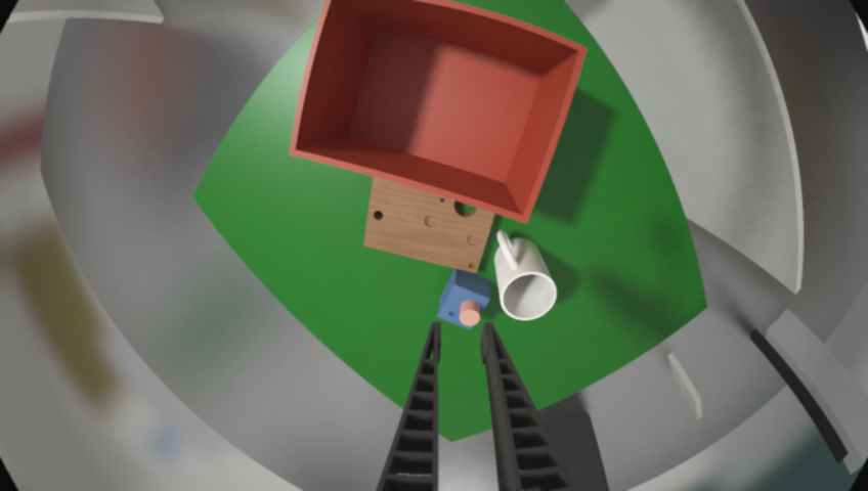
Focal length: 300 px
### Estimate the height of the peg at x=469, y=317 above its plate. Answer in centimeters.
2.3

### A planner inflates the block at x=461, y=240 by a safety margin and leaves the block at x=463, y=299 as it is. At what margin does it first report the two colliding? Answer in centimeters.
0.6

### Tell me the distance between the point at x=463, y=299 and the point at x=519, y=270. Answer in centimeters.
10.0

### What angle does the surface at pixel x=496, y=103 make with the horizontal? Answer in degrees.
0

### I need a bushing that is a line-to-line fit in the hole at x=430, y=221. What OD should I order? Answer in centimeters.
1.7

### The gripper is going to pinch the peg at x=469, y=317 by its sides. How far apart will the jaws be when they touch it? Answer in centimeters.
2.7

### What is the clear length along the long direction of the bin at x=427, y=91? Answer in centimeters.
22.0

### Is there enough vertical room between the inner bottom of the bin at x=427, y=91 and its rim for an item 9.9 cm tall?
Yes.

